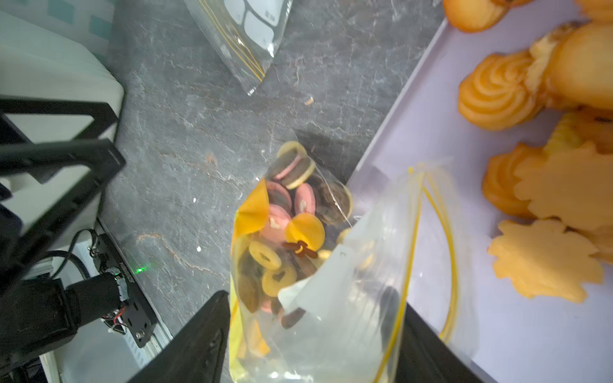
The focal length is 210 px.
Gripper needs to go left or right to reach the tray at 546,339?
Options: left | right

right

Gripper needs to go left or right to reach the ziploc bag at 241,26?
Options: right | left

left

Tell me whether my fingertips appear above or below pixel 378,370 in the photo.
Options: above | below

above

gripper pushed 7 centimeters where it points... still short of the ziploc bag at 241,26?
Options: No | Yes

Yes

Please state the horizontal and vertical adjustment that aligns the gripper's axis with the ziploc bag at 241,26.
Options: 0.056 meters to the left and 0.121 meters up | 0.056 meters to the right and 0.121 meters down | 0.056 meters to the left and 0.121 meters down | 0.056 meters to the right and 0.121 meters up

0.056 meters to the left and 0.121 meters up

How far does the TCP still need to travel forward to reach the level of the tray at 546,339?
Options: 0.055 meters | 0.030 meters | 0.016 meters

0.016 meters

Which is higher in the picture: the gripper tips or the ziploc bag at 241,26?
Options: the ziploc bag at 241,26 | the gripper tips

the ziploc bag at 241,26

